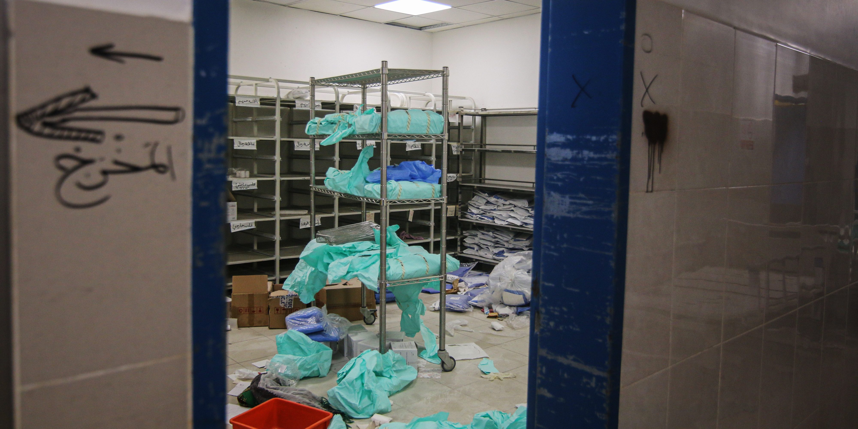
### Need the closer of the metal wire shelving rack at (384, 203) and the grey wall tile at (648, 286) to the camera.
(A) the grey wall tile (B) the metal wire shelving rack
(A)

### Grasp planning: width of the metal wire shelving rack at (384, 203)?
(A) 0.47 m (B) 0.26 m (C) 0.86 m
(C)

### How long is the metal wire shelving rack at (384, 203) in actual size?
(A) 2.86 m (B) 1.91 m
(B)

